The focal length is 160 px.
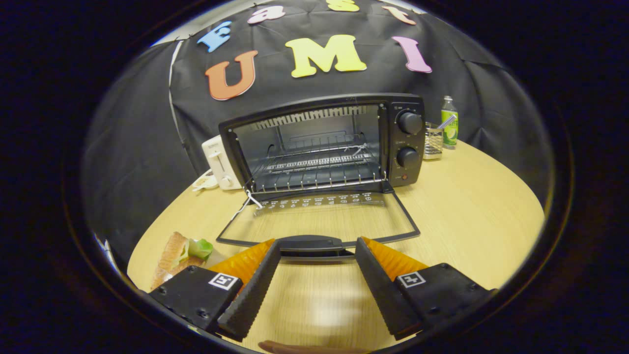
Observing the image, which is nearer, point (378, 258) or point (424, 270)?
point (424, 270)

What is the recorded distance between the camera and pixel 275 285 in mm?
140

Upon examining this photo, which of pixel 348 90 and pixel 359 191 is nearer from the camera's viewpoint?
pixel 359 191

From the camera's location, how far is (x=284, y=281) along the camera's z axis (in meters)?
0.145

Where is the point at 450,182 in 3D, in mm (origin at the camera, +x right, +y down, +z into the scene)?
(286, 8, 253)

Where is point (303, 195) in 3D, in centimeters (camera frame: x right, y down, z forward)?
(-2.9, 3.6, 30.7)

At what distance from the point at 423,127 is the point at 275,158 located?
1.137 ft

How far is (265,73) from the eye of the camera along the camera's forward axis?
53.3 cm

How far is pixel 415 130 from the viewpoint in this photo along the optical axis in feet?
0.635

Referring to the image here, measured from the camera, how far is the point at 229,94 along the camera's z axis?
56.9 cm

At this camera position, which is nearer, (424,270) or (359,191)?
(424,270)

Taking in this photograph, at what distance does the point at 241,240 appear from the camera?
0.214 metres

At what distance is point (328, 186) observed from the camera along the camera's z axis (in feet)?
0.916

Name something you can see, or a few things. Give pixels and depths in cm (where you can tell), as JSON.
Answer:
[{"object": "green bottle", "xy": [451, 136]}, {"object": "round wooden table", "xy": [467, 216]}, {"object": "sandwich", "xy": [179, 255]}, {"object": "black toaster oven", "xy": [407, 142], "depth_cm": 21.7}, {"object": "white toaster", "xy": [218, 162], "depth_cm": 33.5}]

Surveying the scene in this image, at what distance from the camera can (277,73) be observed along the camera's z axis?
1.759 ft

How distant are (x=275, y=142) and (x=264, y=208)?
0.703ft

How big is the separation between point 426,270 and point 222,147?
40.9 centimetres

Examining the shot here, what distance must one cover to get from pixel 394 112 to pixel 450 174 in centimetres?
24.0
